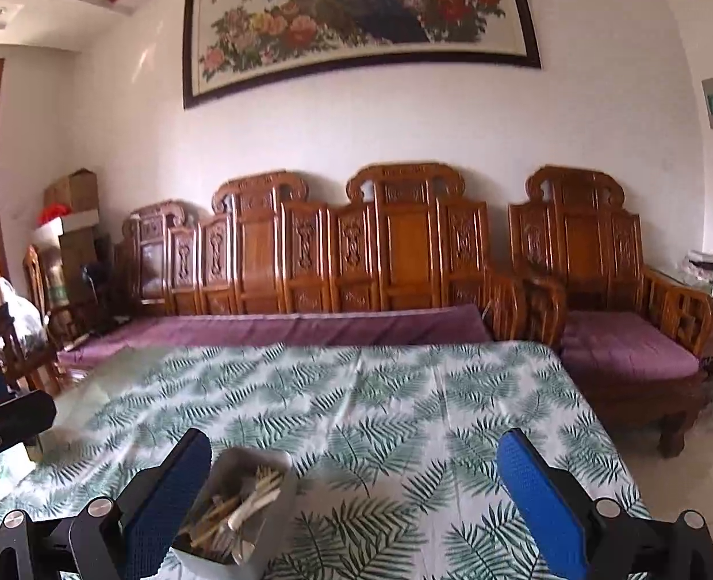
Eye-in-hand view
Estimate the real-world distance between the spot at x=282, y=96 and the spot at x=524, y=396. approximately 1.65 m
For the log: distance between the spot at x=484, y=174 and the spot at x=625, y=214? approximately 0.73 m
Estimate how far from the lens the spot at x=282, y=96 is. approximately 1.56 m
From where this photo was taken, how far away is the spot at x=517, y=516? approximately 0.37 m
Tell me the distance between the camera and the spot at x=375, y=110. approximately 1.51 m
